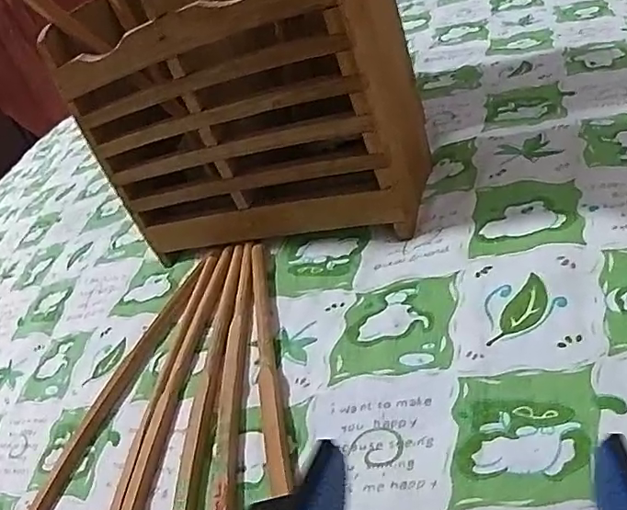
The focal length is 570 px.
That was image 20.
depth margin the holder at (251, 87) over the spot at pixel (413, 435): 0.056 metres
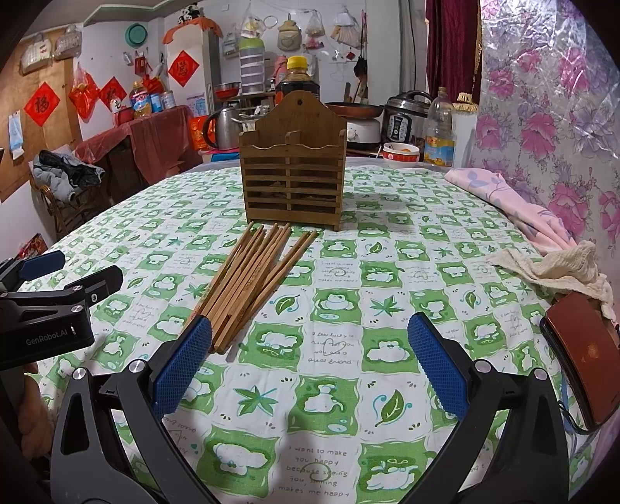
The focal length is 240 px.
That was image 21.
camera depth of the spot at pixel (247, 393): 0.137 metres
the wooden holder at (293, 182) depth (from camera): 0.318 metres
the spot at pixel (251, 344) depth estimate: 0.175 metres
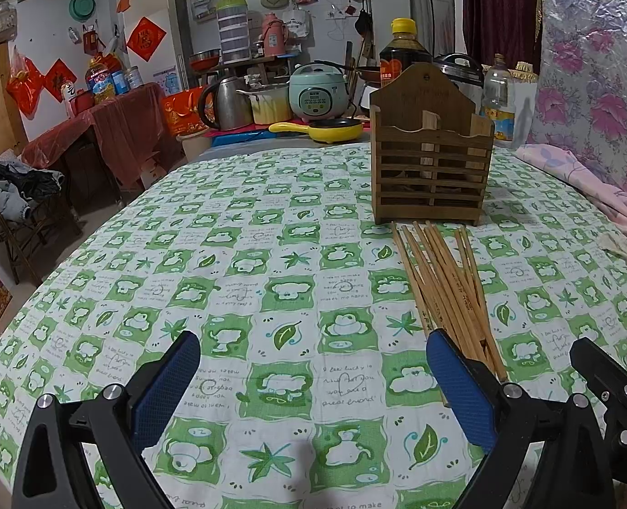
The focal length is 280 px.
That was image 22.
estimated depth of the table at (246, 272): 0.271 metres
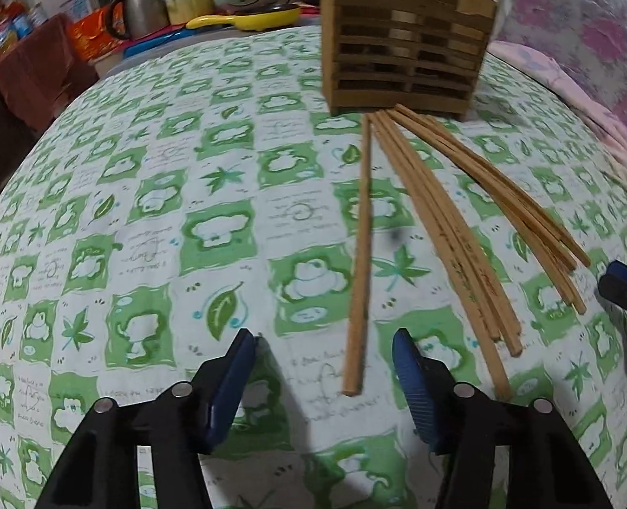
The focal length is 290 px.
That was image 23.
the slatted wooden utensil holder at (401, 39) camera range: 0.175 metres
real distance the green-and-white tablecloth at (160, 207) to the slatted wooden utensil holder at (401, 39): 0.223 metres
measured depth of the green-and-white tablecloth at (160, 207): 0.168 metres
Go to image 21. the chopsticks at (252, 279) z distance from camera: 0.233 metres
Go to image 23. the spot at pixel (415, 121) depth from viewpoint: 0.221 metres
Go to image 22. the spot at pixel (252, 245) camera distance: 0.310 metres
